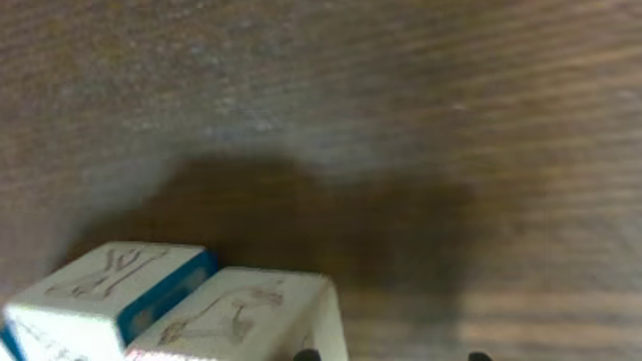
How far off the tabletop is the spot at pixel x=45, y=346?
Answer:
3.3cm
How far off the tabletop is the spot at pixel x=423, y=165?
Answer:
0.0cm
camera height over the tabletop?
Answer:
8.7cm
